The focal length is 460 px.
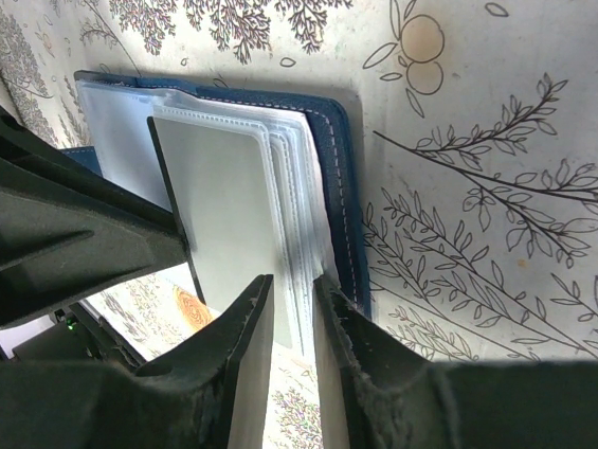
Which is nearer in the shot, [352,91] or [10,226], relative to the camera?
[352,91]

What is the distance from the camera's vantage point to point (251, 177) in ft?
0.468

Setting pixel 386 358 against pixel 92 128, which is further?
pixel 92 128

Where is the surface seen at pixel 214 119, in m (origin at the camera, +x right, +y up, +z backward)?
(-0.026, 0.033, -0.142)

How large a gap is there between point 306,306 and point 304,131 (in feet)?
0.213

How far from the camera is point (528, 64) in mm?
84

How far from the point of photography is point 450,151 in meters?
0.103

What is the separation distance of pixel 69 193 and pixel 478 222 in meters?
0.137

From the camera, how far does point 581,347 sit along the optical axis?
101mm

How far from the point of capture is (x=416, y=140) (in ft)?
0.352

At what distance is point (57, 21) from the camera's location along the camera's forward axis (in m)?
0.212

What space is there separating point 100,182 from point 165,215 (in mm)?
28

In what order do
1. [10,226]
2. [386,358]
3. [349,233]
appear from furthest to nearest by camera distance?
[10,226]
[349,233]
[386,358]

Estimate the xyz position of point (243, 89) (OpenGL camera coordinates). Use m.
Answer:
(-0.017, 0.042, -0.141)

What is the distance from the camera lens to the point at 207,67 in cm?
14.9

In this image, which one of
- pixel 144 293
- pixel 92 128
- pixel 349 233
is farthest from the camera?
pixel 144 293

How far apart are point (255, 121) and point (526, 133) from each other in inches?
2.81

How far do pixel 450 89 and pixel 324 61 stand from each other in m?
0.035

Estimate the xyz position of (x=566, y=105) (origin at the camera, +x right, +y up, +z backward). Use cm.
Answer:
(4.8, 2.2, -8.3)

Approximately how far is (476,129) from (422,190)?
21 mm

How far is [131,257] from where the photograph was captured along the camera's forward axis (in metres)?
0.175

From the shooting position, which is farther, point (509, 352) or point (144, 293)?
point (144, 293)

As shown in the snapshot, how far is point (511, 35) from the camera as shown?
8.4 cm
